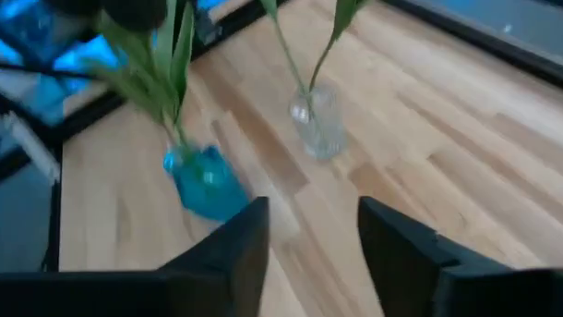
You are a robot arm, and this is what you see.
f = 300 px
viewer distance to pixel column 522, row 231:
297 millimetres.
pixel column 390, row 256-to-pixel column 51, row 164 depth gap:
549 millimetres.
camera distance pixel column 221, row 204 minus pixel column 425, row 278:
310 millimetres.
